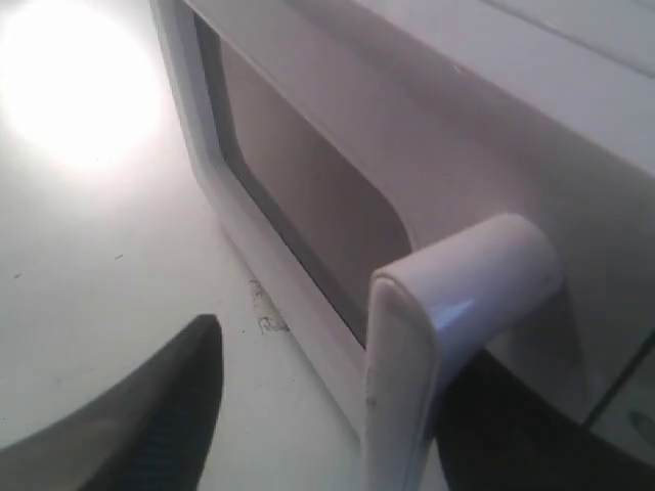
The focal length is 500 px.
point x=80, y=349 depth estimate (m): 0.336
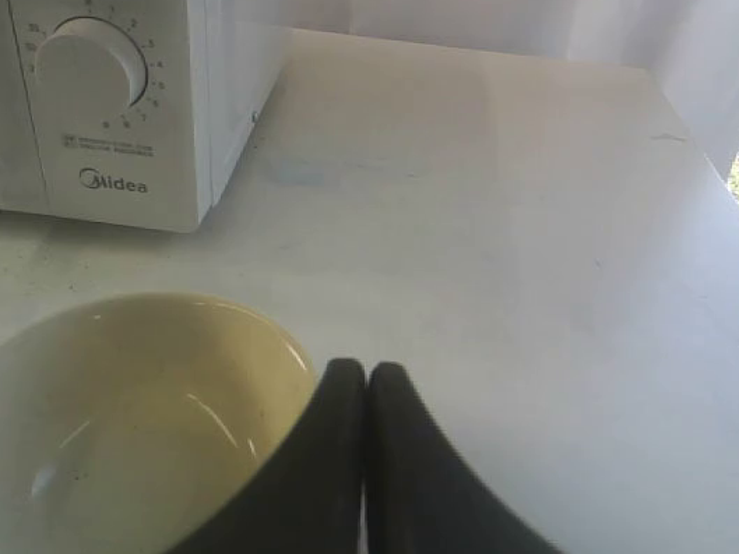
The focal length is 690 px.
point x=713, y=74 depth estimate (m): 0.679
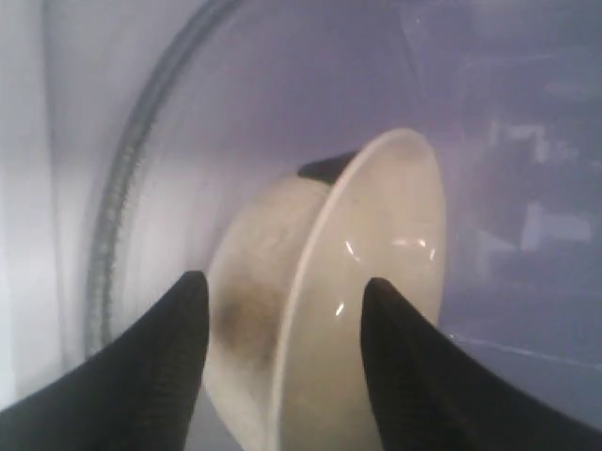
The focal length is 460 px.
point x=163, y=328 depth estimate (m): 0.092
